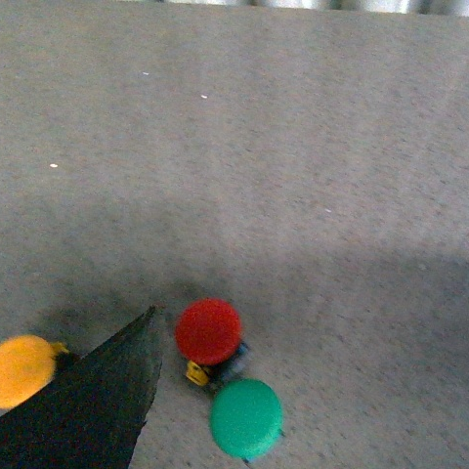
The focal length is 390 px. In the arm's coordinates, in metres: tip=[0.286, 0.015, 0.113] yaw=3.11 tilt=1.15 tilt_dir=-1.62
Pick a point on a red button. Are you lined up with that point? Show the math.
Red button: pixel (209, 331)
Going straight down, the gripper lands at: (283, 435)
Gap right in the image ≈ -0.043 m
Gap up in the image ≈ 0.040 m
Image right, in the arm's axes = (cos(yaw), sin(yaw)) = (cos(3.11), sin(3.11)) = (-1.000, 0.032)
Image up, in the arm's axes = (-sin(yaw), cos(yaw)) = (-0.032, -1.000)
Move = gap right · image right + gap up · image up = -0.043 · (-1.000, 0.032) + 0.040 · (-0.032, -1.000) = (0.042, -0.041) m
Target = tip + move = (0.286, 0.015) + (0.042, -0.041) = (0.328, -0.026) m
Distance to move = √(0.042² + (-0.041)²) = 0.059 m
Lined up (within 0.02 m)? 0.059 ≥ 0.02, so no
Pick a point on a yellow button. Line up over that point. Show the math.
Yellow button: pixel (17, 370)
Going straight down, the gripper lands at: (283, 435)
Gap right in the image ≈ -0.141 m
Gap up in the image ≈ 0.020 m
Image right, in the arm's axes = (cos(yaw), sin(yaw)) = (cos(3.11), sin(3.11)) = (-1.000, 0.032)
Image up, in the arm's axes = (-sin(yaw), cos(yaw)) = (-0.032, -1.000)
Move = gap right · image right + gap up · image up = -0.141 · (-1.000, 0.032) + 0.020 · (-0.032, -1.000) = (0.140, -0.025) m
Target = tip + move = (0.286, 0.015) + (0.140, -0.025) = (0.426, -0.010) m
Distance to move = √(0.140² + (-0.025)²) = 0.142 m
Lined up before the move (within 0.02 m)? 0.142 ≥ 0.02, so no
